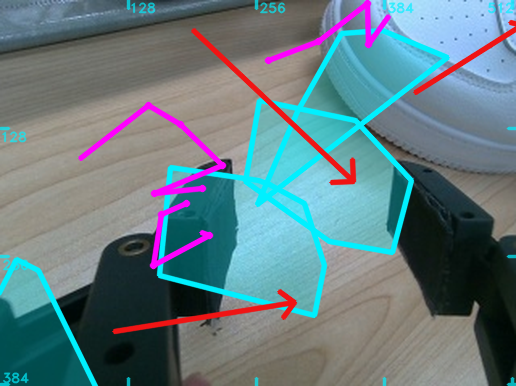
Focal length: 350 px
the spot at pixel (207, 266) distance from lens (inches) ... 3.2
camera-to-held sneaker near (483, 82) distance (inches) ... 6.4
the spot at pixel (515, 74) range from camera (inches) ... 6.4
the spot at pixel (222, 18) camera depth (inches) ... 8.9
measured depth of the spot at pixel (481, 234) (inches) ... 2.9
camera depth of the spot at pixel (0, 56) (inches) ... 7.1
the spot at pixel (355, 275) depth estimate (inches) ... 6.1
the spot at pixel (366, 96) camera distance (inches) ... 7.3
